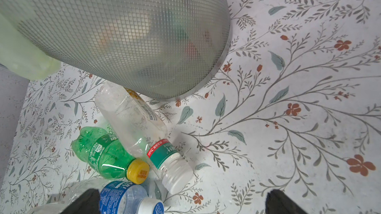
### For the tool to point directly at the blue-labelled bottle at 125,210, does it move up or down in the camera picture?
Down

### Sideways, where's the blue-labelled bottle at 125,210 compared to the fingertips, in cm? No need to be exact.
7 centimetres to the left

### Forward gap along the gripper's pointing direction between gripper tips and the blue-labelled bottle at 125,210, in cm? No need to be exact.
Approximately 8 centimetres

